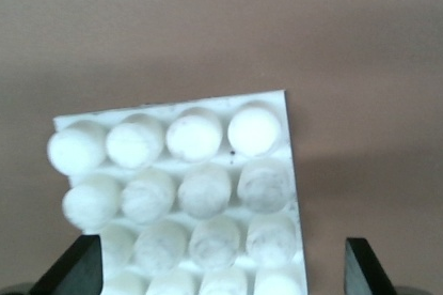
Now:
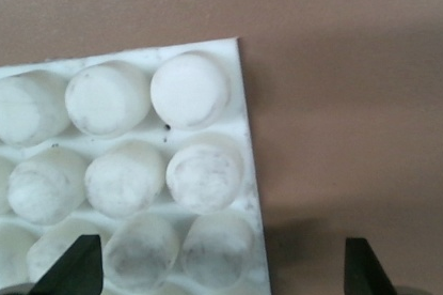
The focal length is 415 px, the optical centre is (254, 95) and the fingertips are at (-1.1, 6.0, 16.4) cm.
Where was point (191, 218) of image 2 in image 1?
[254, 218]
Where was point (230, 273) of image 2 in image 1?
[281, 256]
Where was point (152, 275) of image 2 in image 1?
[225, 258]
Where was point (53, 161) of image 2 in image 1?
[155, 180]
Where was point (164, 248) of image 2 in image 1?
[234, 239]
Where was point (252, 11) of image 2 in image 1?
[295, 71]
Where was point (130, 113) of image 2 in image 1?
[214, 148]
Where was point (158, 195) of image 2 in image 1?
[229, 201]
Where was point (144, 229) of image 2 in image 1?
[220, 226]
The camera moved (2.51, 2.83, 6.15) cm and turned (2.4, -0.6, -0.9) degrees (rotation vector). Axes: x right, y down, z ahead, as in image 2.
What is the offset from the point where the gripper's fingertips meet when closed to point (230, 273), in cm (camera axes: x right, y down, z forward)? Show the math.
Match in image 1: (281, 256)
Lens distortion: small
Corrected for the turn = (281, 256) rotated by (-2.4, 0.6, 0.9) degrees = (283, 277)
Disparity in x = 283 - 230 = 53 px
Pixels from centre = 283 - 254 = 29 px
Depth = (focal length × move right - pixels from centre × move ahead) / disparity = (415 × 2.51 - 29 × 6.15) / 53 = (1041.65 - 178.35) / 53 = 863.3 / 53 = 16.3 cm
Right of the camera = (x - centre x) × depth / focal length = (230 - 254) × 16.3 / 415 = -0.9 cm
Down from the camera = (y - centre y) × depth / focal length = (273 - 95) × 16.3 / 415 = 7.0 cm
From the fingertips = (right, down, depth) - fingertips = (-0.9, 7.0, 16.3) - (-1.1, 6.0, 16.4) = (0.2, 1.0, -0.1) cm
Between the fingers? maybe
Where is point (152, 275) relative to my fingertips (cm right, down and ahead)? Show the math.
Match in image 1: (225, 258)
Lens distortion: small
Corrected for the turn = (225, 258) rotated by (-2.4, 0.6, 0.9) degrees = (226, 278)
Disparity in x = 226 - 152 = 74 px
Pixels from centre = 226 - 254 = -28 px
Depth = (focal length × move right - pixels from centre × move ahead) / disparity = (415 × 2.51 - (-28) × 6.15) / 74 = (1041.65 - (-172.2)) / 74 = 1213.85 / 74 = 16.4 cm
Right of the camera = (x - centre x) × depth / focal length = (152 - 254) × 16.4 / 415 = -4.0 cm
Down from the camera = (y - centre y) × depth / focal length = (275 - 95) × 16.4 / 415 = 7.1 cm
From the fingertips = (right, down, depth) - fingertips = (-4.0, 7.1, 16.4) - (-1.1, 6.0, 16.4) = (-2.9, 1.1, 0.0) cm
Between the fingers? maybe
